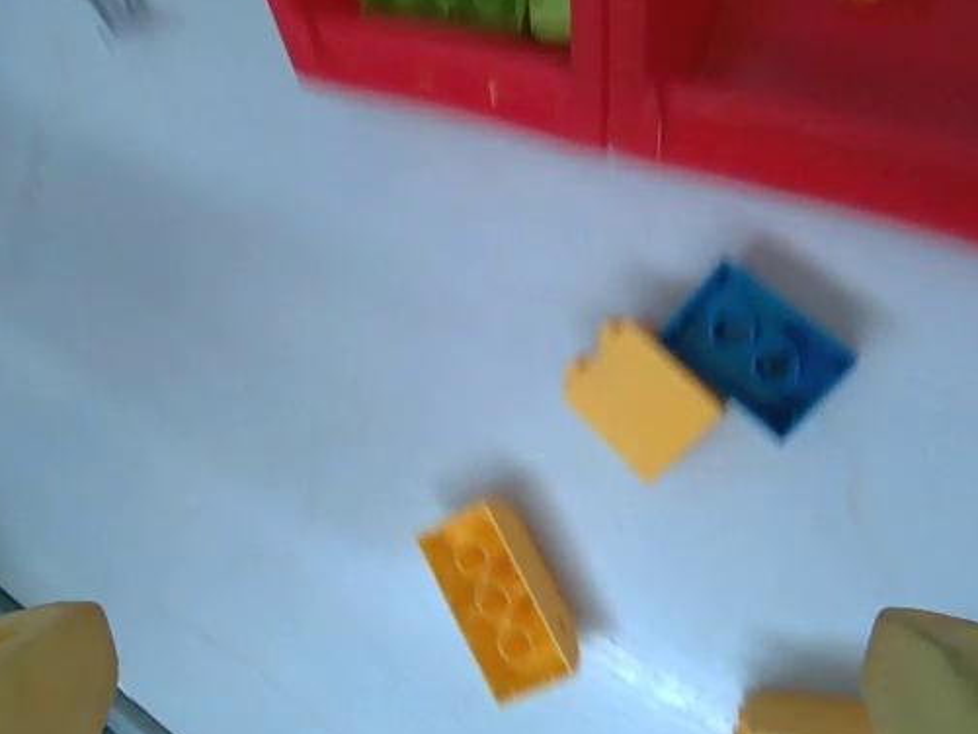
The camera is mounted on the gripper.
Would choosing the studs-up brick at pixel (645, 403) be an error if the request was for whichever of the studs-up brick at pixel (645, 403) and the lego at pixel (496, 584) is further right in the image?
No
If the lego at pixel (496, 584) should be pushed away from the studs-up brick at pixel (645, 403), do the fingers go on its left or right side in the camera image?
Right
